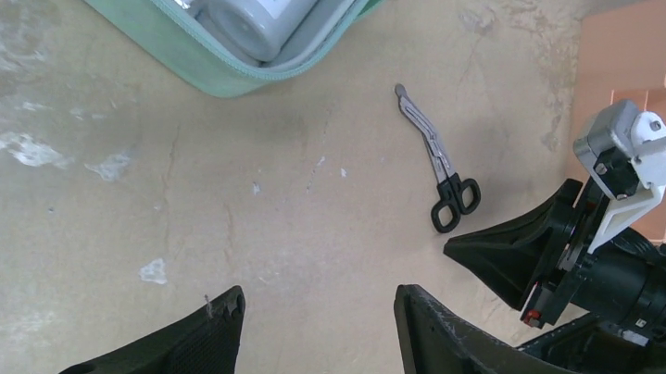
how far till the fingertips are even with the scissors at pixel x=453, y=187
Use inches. ~7.7 in
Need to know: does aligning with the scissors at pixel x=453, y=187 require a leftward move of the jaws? no
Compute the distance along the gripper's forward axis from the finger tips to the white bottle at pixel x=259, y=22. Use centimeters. ~13.6 cm
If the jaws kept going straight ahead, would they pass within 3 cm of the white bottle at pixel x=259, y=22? no
